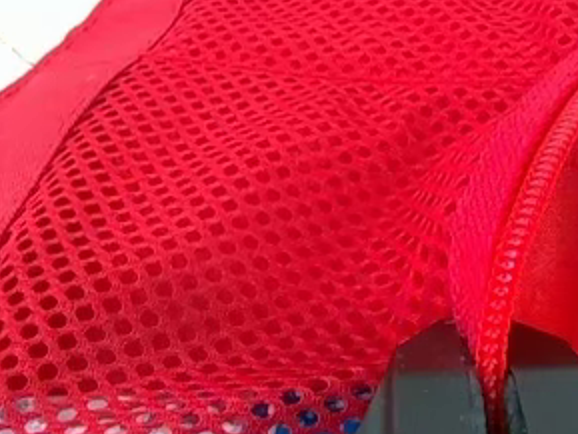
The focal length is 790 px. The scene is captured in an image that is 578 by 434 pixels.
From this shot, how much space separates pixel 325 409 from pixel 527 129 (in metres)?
0.047

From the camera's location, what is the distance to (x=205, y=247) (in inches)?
5.03

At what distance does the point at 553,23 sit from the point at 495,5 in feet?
0.046

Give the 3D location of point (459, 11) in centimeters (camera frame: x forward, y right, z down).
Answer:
(15.9, 3.5, -4.2)

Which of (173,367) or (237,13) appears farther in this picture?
(237,13)

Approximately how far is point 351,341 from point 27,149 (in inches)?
3.38

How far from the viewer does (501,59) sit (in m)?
0.145

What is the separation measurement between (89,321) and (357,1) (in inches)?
3.48

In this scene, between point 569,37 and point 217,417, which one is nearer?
point 217,417

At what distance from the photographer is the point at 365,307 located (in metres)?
0.117

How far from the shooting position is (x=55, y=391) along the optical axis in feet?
0.382

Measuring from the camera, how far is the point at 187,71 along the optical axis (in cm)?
16.2

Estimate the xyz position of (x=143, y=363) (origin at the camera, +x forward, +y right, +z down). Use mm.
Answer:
(117, -21, 21)

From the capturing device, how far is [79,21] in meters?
0.215

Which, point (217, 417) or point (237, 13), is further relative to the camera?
point (237, 13)

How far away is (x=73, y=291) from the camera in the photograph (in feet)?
0.418

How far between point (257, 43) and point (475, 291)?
9.3 centimetres

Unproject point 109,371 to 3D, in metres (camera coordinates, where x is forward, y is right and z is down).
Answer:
(0.117, -0.026, 0.022)

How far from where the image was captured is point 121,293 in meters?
0.125

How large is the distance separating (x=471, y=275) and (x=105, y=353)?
0.188ft

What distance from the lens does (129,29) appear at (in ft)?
0.609
